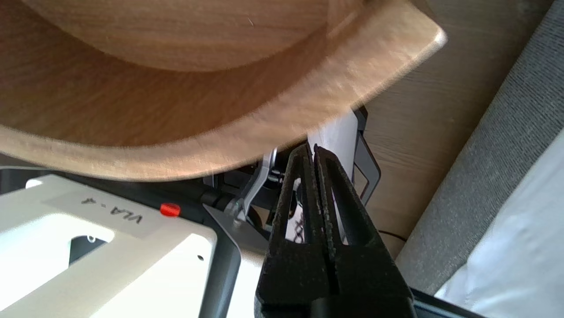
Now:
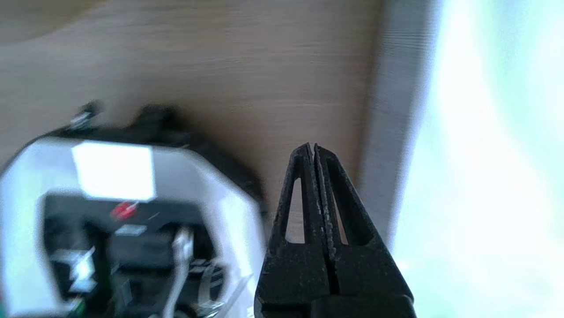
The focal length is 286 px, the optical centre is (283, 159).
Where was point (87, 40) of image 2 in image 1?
out of view
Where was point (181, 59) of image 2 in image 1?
out of view
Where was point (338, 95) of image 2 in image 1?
[498, 16]
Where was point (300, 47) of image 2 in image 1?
out of view
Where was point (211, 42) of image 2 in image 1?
out of view
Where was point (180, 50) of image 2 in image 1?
out of view
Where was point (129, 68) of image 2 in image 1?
out of view
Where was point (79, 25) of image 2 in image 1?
out of view
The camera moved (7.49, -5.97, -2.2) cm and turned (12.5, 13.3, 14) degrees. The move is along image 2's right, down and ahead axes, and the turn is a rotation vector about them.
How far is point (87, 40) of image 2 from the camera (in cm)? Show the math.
In image 1: out of view, so can't triangulate
Depth by eye ≈ 61.5 cm
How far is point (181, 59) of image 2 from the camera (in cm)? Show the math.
In image 1: out of view, so can't triangulate
Depth by eye ≈ 63.4 cm
